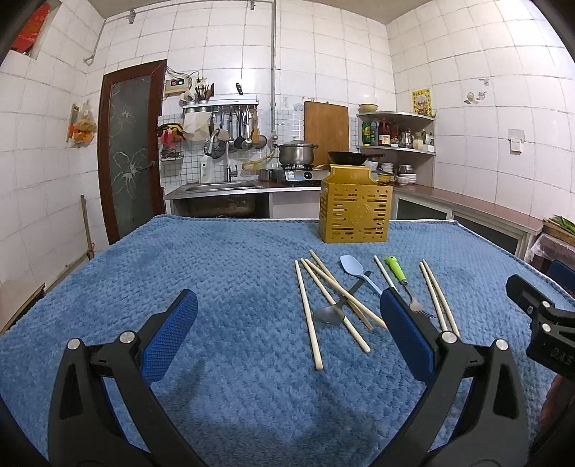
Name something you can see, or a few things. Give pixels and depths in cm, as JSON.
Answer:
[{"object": "blue towel", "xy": [216, 273], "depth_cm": 34.6}]

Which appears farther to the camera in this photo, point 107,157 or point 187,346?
point 107,157

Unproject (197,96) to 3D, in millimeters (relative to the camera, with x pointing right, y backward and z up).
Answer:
(-702, -1407, 1033)

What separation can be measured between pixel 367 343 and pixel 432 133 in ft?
6.84

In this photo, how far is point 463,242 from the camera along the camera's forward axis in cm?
46.7

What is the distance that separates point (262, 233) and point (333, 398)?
41.4 cm

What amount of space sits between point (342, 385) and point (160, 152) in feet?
5.73

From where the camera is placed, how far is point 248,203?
1.35 metres

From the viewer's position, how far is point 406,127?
174.9 cm

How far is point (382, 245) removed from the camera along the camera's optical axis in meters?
0.46

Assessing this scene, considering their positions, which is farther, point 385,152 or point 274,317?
point 385,152

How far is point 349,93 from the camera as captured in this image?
5.852ft

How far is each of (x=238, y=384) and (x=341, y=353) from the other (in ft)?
0.35

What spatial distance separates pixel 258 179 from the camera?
175.3cm

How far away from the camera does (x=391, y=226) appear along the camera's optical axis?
57.6 centimetres

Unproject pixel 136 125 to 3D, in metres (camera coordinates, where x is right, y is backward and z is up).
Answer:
(-1.263, -1.394, 0.872)

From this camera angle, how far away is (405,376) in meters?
0.15
